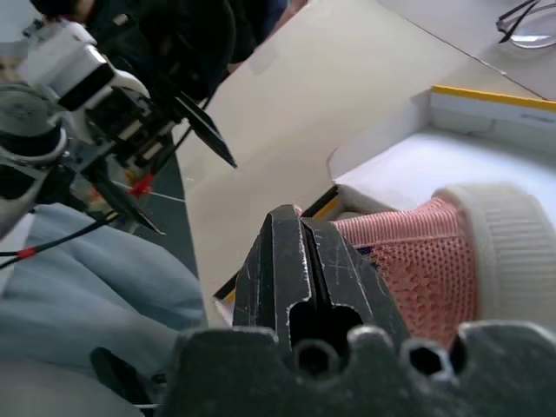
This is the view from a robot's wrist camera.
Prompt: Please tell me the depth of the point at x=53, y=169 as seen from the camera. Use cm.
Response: It's 34.6 cm away.

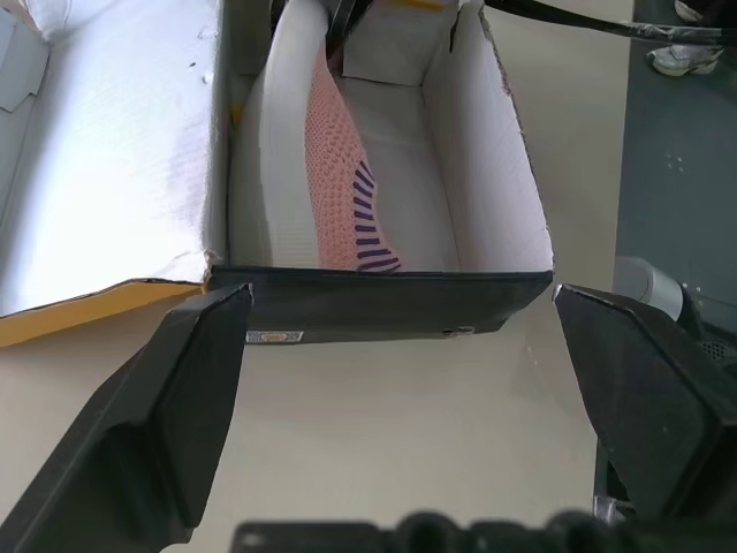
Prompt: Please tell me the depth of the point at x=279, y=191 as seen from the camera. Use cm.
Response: It's 17.6 cm away.

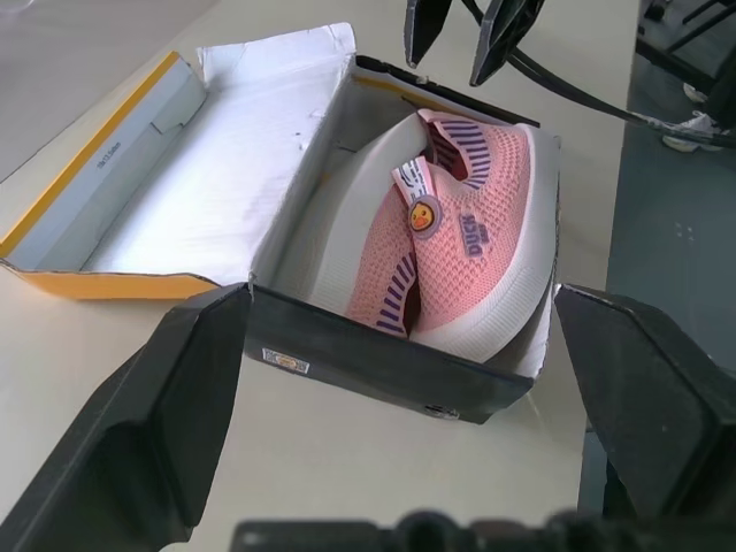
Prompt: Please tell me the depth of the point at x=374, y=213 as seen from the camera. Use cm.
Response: It's 23.4 cm away.

